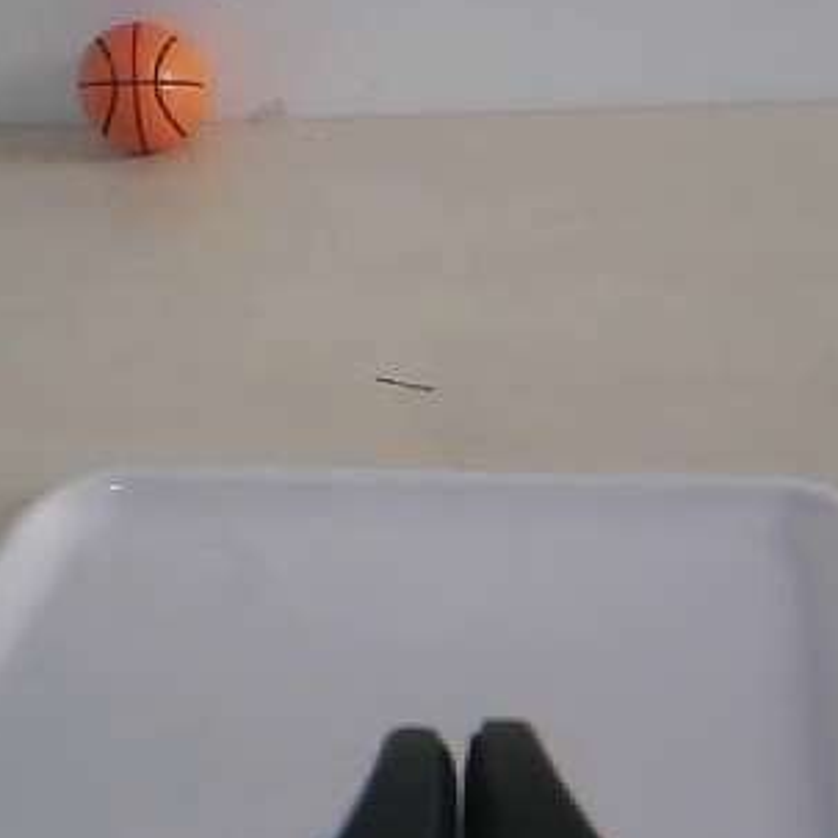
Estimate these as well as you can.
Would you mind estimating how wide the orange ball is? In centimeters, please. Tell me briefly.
The estimated width of the orange ball is 6.0 cm.
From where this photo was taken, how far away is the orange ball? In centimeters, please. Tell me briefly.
The z-distance from the camera to the orange ball is 66.6 cm.
